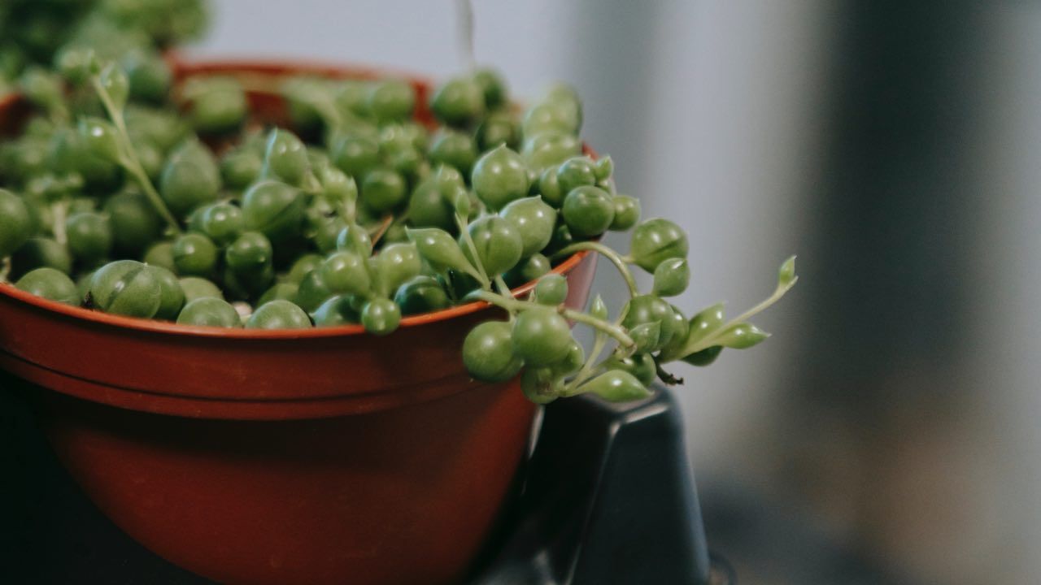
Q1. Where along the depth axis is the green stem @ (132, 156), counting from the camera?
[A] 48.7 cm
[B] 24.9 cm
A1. B

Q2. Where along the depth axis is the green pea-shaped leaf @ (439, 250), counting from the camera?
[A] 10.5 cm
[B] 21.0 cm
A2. B

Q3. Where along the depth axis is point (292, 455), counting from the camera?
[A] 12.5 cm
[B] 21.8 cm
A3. B

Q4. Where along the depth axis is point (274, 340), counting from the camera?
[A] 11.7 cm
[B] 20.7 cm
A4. B

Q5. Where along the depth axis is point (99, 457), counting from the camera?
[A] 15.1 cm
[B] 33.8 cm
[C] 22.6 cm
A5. C

